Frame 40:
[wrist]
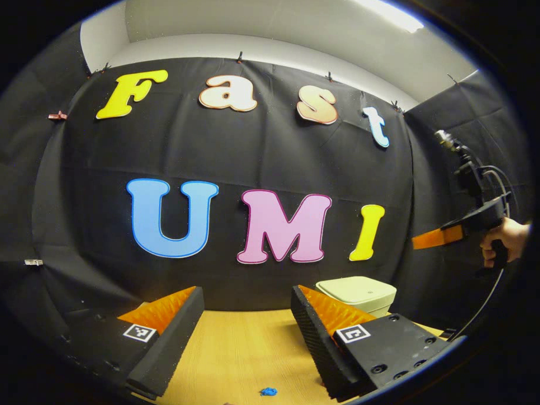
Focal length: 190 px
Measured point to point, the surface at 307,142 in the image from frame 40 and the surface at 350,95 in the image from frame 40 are 44 cm apart.
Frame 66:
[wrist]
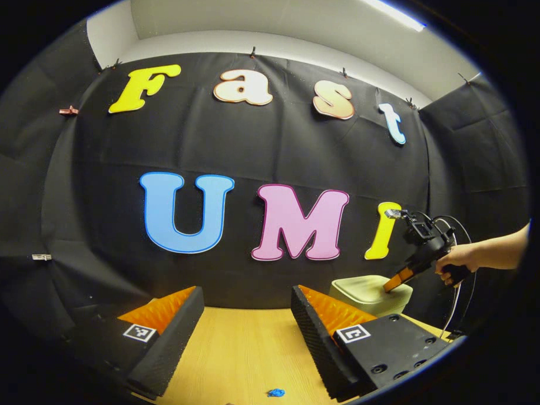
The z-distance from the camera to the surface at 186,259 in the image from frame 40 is 58 cm.
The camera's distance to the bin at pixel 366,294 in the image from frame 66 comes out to 38 cm.
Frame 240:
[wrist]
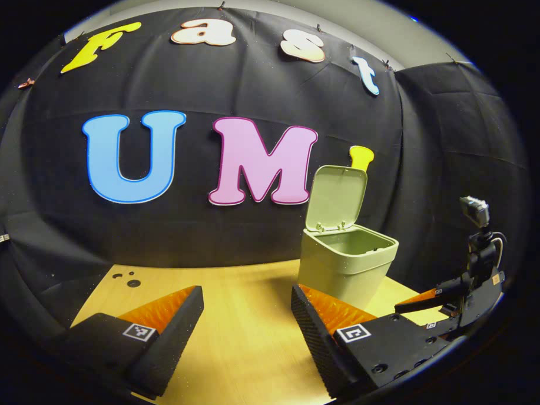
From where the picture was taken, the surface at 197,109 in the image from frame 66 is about 56 cm away.
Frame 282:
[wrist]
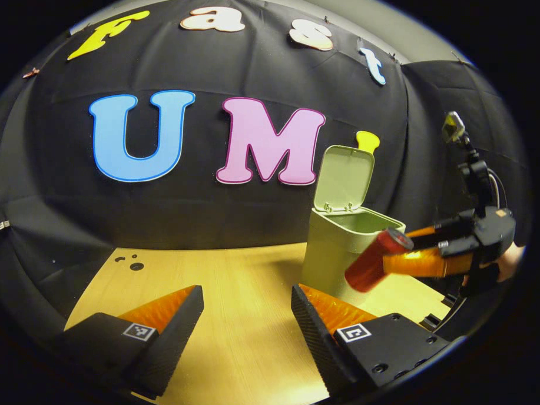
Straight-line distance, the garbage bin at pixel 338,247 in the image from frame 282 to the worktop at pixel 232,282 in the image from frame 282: 35 cm.
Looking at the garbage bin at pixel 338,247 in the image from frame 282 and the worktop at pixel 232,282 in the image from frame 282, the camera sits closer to the garbage bin.
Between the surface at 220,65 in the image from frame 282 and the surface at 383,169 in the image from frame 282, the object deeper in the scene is the surface at 383,169 in the image from frame 282.
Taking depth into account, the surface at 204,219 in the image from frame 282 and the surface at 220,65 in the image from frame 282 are 57 cm apart.
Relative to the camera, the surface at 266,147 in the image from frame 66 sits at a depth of 62 cm.
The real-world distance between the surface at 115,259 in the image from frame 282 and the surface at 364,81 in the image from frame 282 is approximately 133 cm.
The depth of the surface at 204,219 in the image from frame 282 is 61 cm.
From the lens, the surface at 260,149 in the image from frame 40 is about 63 cm away.
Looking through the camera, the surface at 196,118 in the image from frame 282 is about 46 cm away.
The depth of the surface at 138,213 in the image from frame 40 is 53 cm.
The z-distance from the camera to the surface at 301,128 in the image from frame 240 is 60 cm.
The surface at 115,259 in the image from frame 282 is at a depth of 50 cm.
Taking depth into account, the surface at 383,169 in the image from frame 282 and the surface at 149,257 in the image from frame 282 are 115 cm apart.
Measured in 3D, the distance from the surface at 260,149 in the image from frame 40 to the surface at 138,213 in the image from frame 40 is 49 cm.
